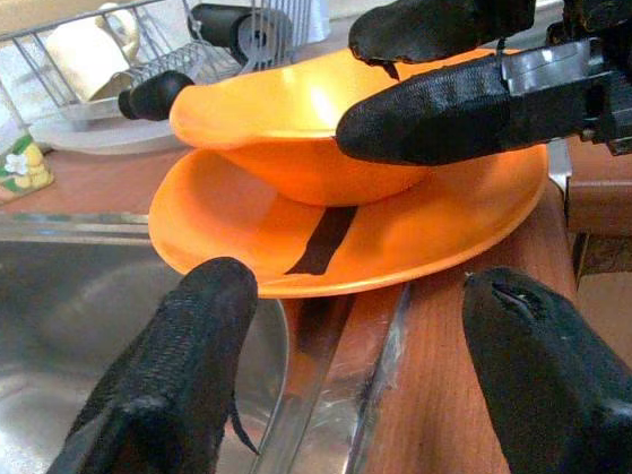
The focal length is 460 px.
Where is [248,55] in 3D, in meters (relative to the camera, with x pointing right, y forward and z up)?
(-0.080, 0.537, 0.212)

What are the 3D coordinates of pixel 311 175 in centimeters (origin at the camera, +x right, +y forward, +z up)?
(-0.2, 20.9, 2.8)

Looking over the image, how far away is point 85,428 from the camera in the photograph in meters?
0.056

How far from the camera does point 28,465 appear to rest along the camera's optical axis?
346 millimetres

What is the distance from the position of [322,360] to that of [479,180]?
133mm

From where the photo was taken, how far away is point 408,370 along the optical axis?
0.162 m

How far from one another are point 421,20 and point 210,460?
0.601 feet

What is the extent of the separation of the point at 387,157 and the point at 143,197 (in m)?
0.267

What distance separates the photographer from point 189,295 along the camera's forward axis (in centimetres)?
7.9

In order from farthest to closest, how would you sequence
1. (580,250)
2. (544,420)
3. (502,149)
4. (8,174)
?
(8,174), (580,250), (502,149), (544,420)

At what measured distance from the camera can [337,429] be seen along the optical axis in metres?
0.145

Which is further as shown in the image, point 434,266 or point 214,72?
point 214,72

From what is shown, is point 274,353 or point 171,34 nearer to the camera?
point 274,353

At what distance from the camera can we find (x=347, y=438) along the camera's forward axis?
14.1 centimetres

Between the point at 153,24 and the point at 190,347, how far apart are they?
76.8cm

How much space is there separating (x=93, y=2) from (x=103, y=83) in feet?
0.721

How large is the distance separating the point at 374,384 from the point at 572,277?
0.099 meters

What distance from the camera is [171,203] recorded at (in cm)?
25.8

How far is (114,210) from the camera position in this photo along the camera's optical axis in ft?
1.123

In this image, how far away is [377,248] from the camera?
208 mm

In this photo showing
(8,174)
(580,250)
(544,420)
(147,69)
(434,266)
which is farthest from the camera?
(147,69)

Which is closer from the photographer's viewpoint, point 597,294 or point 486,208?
point 486,208

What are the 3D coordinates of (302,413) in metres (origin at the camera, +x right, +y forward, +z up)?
(-0.005, 0.154, -0.060)
